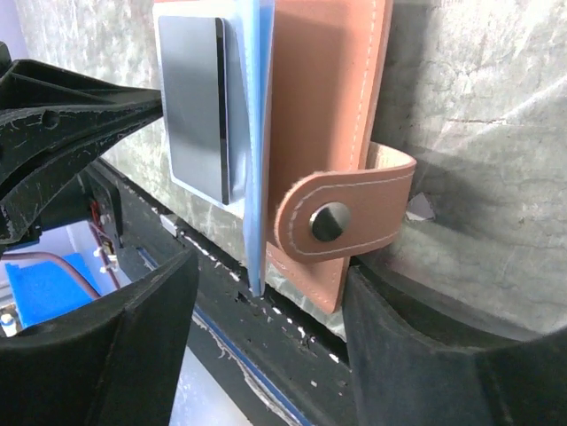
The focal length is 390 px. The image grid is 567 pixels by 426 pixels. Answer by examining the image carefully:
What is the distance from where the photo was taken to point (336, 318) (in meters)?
0.169

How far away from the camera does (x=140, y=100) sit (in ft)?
0.704

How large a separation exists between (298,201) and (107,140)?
0.151 meters

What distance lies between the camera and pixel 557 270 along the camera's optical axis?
0.310 feet

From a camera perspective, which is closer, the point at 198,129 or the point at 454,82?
the point at 454,82

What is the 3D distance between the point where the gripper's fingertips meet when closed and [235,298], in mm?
102

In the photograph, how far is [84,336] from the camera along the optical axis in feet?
0.220

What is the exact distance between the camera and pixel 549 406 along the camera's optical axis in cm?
3.6

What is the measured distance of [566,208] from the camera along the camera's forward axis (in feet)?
0.293

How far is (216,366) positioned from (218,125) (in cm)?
19.8

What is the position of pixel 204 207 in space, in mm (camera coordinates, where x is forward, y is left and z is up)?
(243, 50, 4)

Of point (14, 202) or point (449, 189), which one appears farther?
point (14, 202)

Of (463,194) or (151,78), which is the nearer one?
(463,194)

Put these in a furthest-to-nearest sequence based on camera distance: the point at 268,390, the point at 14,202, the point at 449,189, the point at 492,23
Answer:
the point at 268,390
the point at 14,202
the point at 449,189
the point at 492,23

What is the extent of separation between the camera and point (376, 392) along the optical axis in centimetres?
8.7

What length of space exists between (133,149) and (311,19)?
0.247 meters

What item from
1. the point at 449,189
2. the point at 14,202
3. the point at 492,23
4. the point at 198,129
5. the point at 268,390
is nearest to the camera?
the point at 492,23

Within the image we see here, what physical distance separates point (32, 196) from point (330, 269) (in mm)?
134

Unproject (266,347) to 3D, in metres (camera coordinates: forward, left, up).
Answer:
(0.228, 0.010, -0.080)

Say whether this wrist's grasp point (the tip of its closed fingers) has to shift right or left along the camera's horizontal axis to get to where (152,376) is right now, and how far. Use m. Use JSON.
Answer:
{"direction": "left", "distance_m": 0.026}

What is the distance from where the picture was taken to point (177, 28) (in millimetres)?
175

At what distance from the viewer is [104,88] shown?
0.223 metres

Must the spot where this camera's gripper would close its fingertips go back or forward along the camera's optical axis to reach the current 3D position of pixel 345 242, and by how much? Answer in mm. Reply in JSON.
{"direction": "back", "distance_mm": 44}

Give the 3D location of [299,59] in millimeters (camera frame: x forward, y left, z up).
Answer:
(115, -5, 46)

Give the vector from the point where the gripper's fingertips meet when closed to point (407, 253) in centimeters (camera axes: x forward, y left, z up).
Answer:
(-2.0, -4.8, 0.4)

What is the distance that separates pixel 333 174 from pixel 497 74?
47 millimetres

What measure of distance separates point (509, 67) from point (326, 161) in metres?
0.052
